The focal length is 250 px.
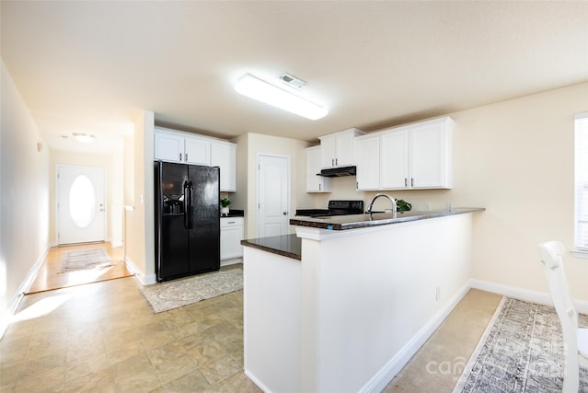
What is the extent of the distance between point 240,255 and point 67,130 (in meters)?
3.76

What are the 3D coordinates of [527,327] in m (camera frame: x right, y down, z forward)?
(2.16, 1.21, 2.27)

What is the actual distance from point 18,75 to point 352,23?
3142 mm

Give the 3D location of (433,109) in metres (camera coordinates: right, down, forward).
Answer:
(1.86, -1.16, 3.28)

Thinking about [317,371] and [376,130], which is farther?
[376,130]

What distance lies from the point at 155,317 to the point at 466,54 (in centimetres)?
374

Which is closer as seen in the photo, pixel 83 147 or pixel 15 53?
pixel 15 53

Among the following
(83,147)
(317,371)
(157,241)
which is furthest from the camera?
(83,147)

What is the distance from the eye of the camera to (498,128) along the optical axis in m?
3.06

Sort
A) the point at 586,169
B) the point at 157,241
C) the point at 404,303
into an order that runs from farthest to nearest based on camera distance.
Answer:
the point at 157,241
the point at 586,169
the point at 404,303

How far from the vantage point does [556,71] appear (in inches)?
90.4

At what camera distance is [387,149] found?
3.77 metres

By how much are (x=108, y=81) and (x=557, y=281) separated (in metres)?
3.77

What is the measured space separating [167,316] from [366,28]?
10.2ft

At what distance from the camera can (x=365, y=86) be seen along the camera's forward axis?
103 inches

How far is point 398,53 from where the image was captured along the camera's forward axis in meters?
2.02

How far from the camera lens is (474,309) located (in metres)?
2.64

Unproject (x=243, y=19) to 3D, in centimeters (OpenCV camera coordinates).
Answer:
(-33, -117, 163)

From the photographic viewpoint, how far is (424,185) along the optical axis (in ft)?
11.1

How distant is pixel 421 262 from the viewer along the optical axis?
80.3 inches

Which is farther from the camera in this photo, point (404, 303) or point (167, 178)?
point (167, 178)

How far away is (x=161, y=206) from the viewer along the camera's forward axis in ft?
11.2

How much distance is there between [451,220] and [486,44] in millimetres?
1582
